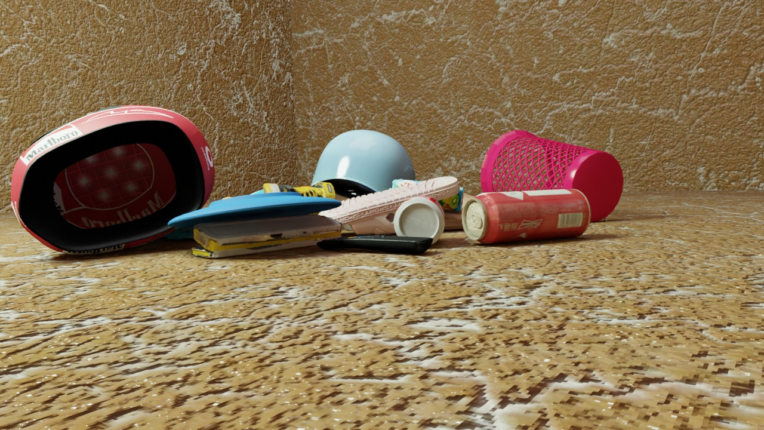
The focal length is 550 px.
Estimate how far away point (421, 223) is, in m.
0.698
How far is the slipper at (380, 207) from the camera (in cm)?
88.9
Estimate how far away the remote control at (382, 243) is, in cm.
67.2
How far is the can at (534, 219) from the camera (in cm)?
72.6
